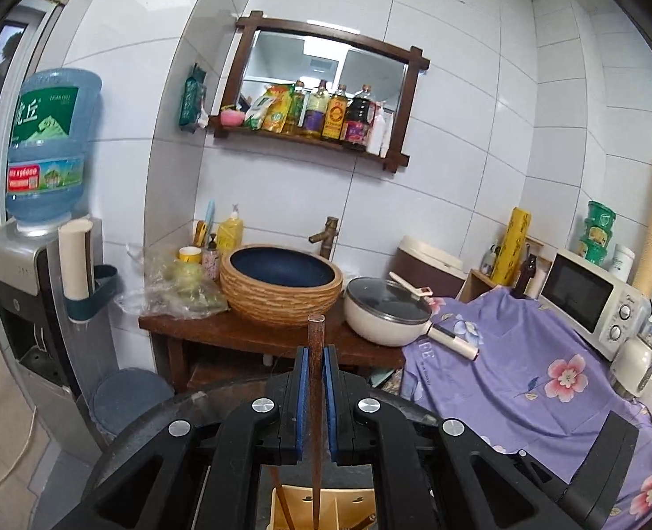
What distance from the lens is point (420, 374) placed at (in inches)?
29.53

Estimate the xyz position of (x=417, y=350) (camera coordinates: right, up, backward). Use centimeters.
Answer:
(28.9, -26.6, -79.1)

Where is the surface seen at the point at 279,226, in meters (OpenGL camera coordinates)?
(-0.184, 0.155, -1.066)

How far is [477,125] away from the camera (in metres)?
0.990

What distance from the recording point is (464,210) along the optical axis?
112.7 cm

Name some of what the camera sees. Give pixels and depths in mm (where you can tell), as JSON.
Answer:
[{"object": "water dispenser", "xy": [29, 295]}, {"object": "purple flowered cloth", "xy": [540, 383], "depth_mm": 622}, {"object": "dark brown chopstick", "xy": [317, 410]}, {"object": "woven basin", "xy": [280, 284]}, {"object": "wooden side table", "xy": [238, 335], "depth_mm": 691}, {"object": "lidded pan", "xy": [387, 313], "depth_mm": 743}]

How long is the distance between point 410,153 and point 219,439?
115.3cm

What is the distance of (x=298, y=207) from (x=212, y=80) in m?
0.619

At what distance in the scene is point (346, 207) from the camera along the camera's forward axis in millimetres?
1072

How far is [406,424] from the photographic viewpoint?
0.069 metres

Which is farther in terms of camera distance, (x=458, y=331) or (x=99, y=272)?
(x=458, y=331)

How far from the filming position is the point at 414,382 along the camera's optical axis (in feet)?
2.458

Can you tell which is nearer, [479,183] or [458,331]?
[458,331]

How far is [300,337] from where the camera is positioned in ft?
2.441

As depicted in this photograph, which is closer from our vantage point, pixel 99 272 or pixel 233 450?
pixel 233 450

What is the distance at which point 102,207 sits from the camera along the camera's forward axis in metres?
0.568

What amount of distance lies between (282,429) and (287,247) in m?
1.042

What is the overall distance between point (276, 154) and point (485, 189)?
3.132 feet
